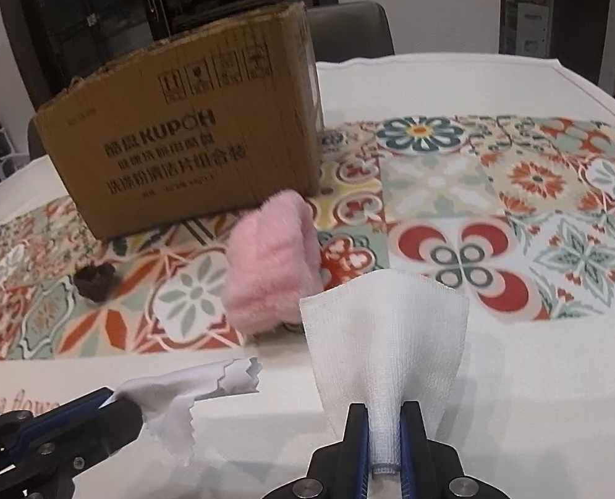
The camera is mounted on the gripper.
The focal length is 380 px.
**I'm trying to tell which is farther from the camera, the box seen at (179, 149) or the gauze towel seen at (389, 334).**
the box

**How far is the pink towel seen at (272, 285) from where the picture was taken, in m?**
0.195m

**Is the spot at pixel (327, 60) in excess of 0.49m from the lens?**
yes

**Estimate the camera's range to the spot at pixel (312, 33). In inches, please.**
26.1in

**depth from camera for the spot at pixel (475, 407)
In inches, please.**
6.3in

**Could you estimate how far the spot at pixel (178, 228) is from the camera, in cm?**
33.8cm

